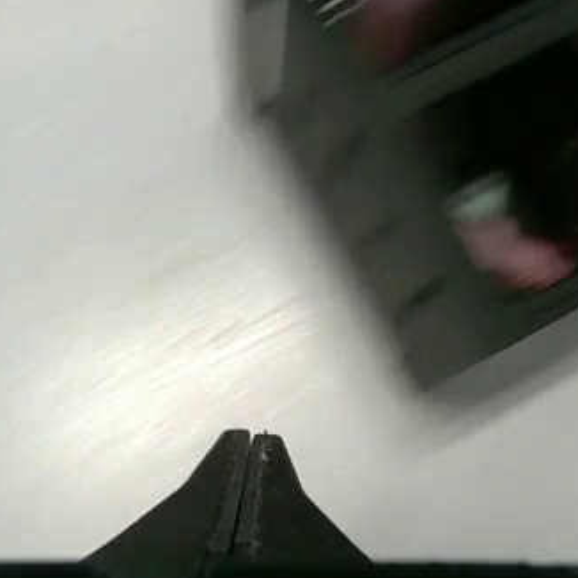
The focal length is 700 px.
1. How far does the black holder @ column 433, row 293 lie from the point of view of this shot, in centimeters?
roughly 28.5cm
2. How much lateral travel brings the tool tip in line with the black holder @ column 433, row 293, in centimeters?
6.8cm right
